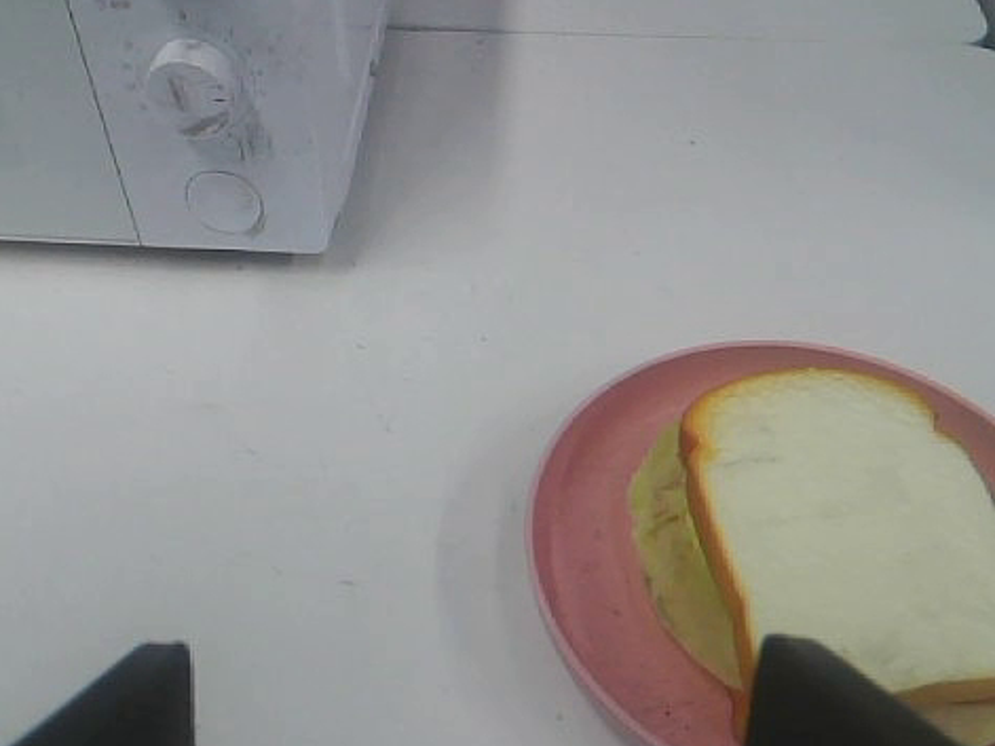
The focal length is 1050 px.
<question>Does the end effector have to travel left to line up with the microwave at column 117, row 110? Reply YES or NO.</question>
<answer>YES.</answer>
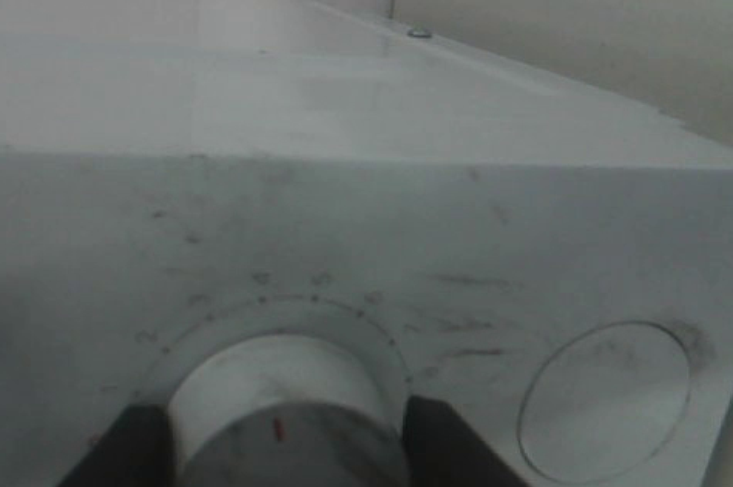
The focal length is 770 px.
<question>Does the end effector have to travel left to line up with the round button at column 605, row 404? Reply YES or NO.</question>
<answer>NO.</answer>
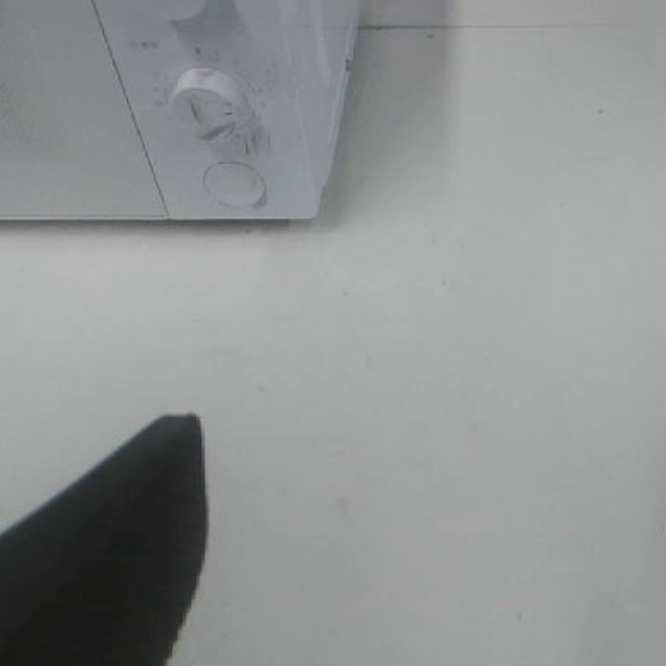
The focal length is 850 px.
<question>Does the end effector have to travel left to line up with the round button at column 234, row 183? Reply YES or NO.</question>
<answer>YES.</answer>
